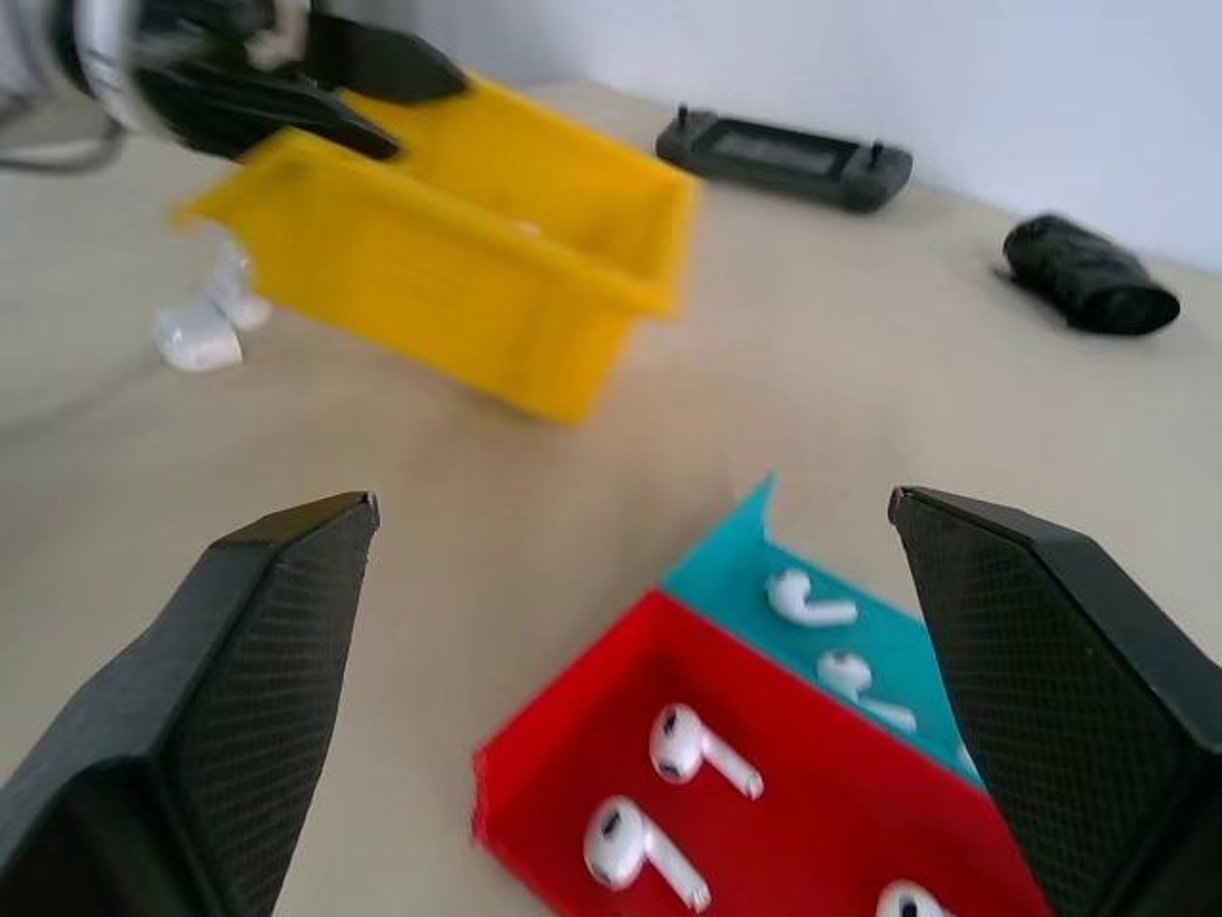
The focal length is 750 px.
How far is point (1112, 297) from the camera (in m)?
0.498
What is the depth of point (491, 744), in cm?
18.2
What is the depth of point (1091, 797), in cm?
6.3
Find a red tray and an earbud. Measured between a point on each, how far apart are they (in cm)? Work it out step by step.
Red tray: pixel (808, 839), depth ≈ 21.2 cm
Earbud: pixel (684, 744), depth ≈ 21.6 cm
Gap across the image ≈ 4.3 cm
Depth gap = 21.6 − 21.2 = 0.4 cm
Straight-line distance = √(gap across the image² + depth gap²) = √(4.3² + 0.4²) = 4.3 cm
